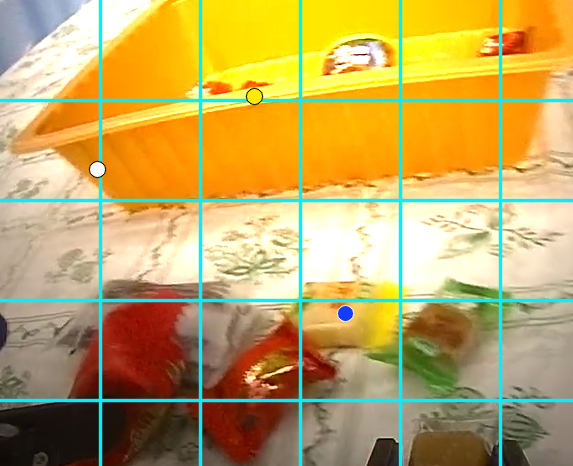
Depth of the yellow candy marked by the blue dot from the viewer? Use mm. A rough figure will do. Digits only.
216
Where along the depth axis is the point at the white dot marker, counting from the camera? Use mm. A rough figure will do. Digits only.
317
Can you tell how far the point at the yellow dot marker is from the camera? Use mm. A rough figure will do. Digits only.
253
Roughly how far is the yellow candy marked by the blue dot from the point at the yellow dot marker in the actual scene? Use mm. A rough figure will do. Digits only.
95
